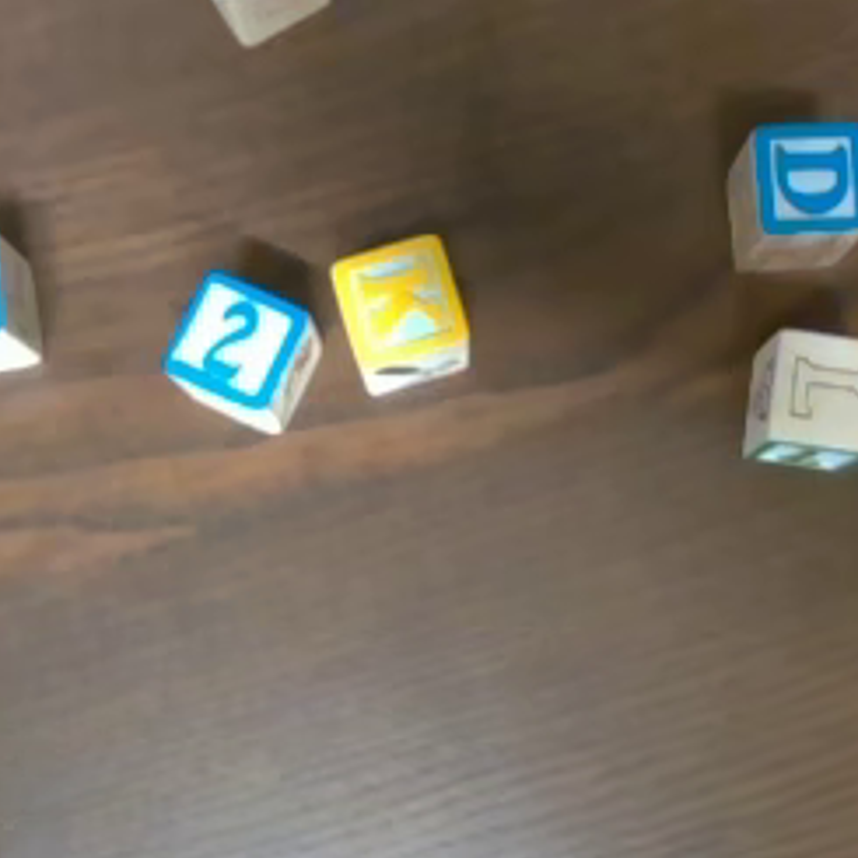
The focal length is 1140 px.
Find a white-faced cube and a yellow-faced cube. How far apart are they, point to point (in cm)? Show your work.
White-faced cube: at (243, 351), depth ≈ 29.4 cm
Yellow-faced cube: at (390, 285), depth ≈ 29.7 cm
Offset across the image ≈ 4.2 cm
Depth offset = 29.7 − 29.4 = 0.3 cm
Distance = √(offset across the image² + depth offset²) = √(4.2² + 0.3²) = 4.2 cm
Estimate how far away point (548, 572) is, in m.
0.325
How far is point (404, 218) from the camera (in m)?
0.331
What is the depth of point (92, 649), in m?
0.319
